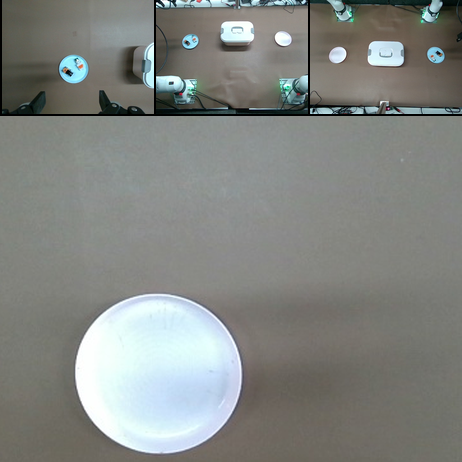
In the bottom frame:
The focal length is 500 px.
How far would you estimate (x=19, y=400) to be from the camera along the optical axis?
55.8 centimetres

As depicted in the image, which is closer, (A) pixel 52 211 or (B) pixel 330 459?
(A) pixel 52 211

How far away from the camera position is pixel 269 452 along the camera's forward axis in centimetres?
57.6

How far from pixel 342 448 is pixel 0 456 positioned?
409mm

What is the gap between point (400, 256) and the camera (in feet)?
1.832

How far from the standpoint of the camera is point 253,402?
1.867ft

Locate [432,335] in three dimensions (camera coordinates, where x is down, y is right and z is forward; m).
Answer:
(0.054, 0.229, 0.569)

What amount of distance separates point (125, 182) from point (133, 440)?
11.40 inches

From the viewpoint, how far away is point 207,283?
55.2 cm

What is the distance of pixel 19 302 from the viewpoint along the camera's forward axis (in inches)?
21.51

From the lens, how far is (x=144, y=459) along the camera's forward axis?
0.572 metres

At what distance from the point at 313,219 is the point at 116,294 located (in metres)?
0.232

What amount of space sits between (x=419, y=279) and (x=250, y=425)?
0.832 ft

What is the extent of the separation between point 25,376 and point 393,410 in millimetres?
432

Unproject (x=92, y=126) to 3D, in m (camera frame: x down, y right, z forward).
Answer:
(-0.172, -0.147, 0.530)

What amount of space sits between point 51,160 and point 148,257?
146 mm

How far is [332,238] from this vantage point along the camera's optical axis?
0.553 metres

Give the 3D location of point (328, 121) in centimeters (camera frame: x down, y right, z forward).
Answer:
(-17.6, 10.3, 54.0)

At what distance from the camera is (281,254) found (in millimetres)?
553
